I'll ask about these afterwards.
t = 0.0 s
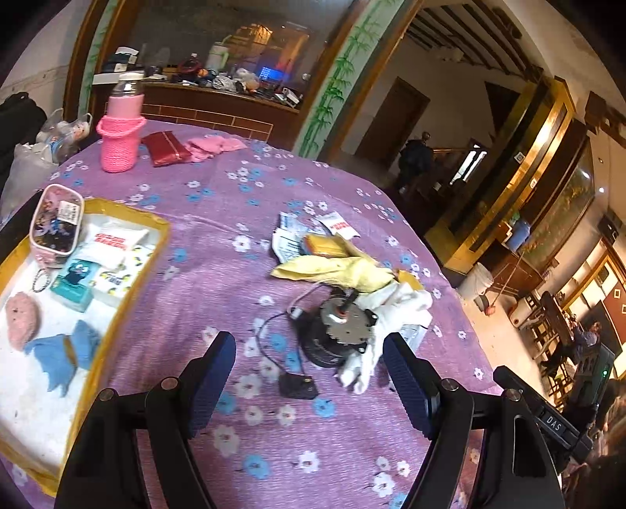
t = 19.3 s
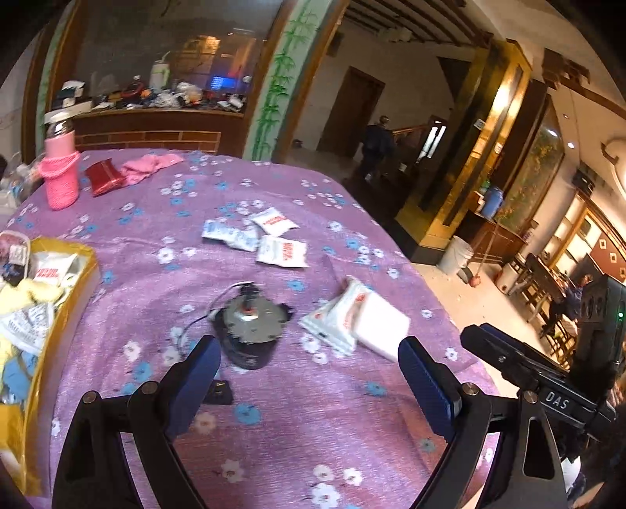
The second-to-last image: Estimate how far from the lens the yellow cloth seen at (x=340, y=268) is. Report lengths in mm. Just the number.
315
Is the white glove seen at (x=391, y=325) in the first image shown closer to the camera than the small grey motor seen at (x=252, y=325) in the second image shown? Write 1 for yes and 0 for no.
0
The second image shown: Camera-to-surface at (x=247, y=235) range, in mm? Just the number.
385
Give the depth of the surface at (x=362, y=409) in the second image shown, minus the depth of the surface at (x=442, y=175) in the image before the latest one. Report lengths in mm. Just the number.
-2950
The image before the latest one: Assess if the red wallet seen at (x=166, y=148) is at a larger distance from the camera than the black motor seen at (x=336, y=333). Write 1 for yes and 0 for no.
1
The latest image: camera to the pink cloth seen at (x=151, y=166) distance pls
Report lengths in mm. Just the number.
425
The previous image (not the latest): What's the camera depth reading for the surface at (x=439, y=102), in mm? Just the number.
3459
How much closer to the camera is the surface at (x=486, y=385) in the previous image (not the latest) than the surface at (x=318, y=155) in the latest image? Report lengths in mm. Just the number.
3982
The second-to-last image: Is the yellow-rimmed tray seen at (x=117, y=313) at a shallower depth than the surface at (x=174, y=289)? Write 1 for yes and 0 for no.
1
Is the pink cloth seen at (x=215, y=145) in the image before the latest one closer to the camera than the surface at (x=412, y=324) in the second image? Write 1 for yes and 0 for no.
0
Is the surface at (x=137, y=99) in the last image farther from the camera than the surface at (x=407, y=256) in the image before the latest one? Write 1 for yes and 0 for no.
1
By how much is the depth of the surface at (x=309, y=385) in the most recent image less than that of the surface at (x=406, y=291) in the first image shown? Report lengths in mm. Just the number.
86
